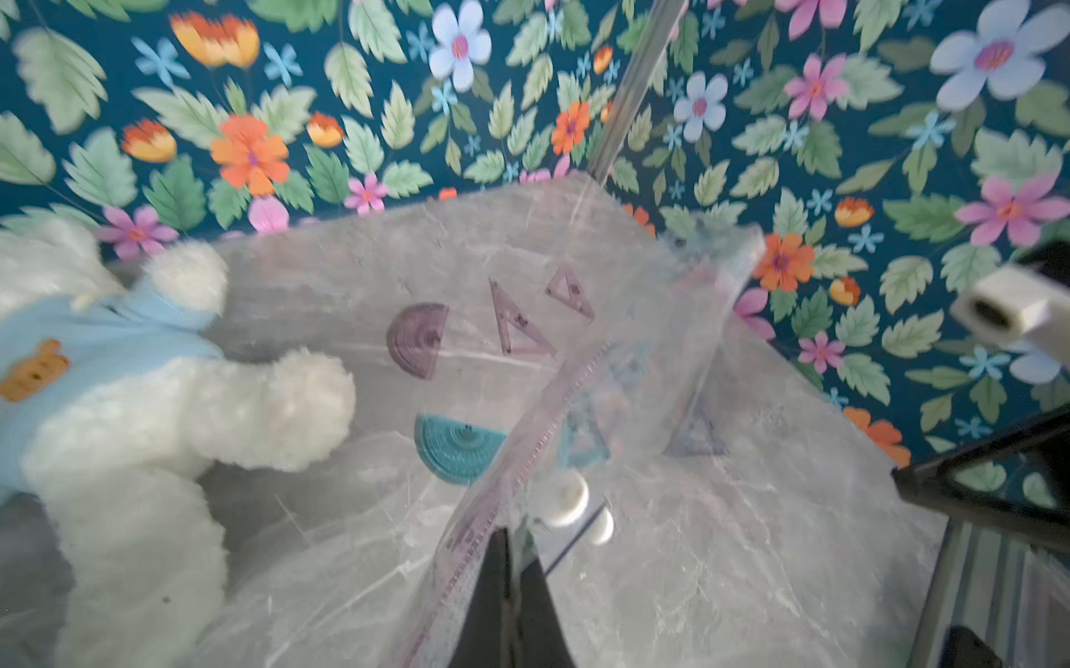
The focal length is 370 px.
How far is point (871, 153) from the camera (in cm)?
48.1
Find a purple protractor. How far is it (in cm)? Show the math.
Location: (414, 335)
Opposite edges: (388, 330), (440, 343)
Size in pixels = √((440 − 388)² + (343 − 330)²) = 54 px
True size ≈ 5.8 cm
Depth = focal length × true size / size in pixels = 370 × 5.8 / 54 = 39.7 cm
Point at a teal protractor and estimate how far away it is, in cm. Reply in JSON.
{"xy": [455, 446], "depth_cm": 35.5}
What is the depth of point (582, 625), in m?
0.298
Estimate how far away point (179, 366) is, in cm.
25.2
